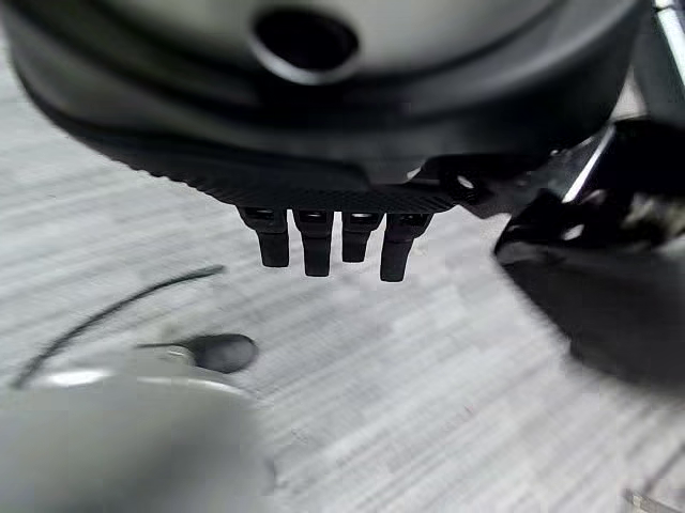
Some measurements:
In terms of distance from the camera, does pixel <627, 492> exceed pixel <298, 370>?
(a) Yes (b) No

a

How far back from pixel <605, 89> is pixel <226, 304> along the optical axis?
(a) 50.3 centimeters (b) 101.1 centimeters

a

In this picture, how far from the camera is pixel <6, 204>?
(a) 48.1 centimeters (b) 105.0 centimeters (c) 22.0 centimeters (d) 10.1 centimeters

a

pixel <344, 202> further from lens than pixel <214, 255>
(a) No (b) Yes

a

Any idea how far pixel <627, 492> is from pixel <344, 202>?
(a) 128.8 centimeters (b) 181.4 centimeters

a

